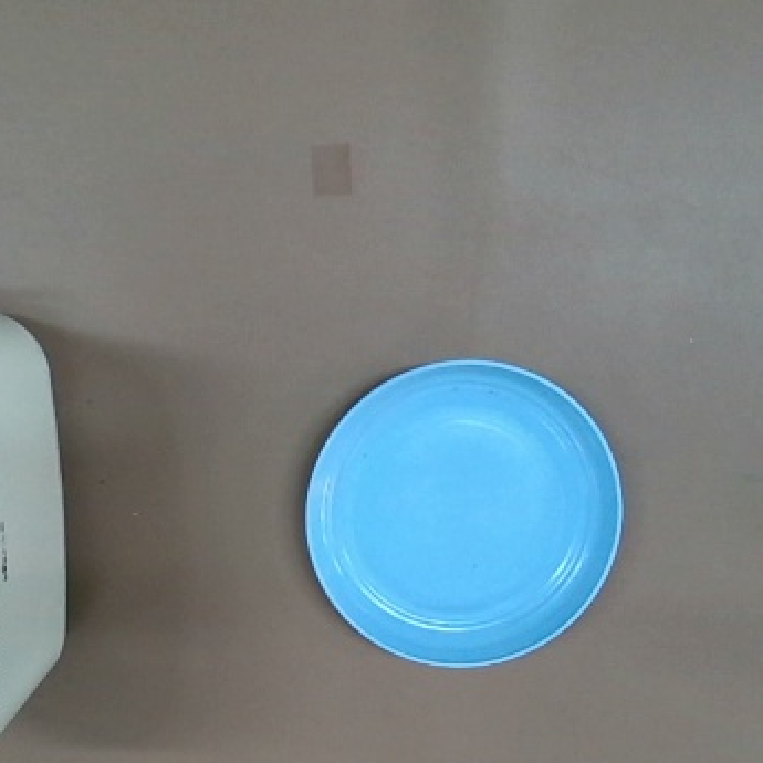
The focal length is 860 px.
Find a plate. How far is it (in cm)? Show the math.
Pixel: (463, 514)
Opposite edges: (306, 514), (622, 514)
Size in pixels = 622 - 306 = 316 px
Physical size ~ 19.9 cm
Depth = focal length * physical size / size in pixels = 860 * 19.9 / 316 = 54.2 cm
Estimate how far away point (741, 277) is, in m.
0.528
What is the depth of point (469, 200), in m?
0.523
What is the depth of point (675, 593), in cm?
56.9
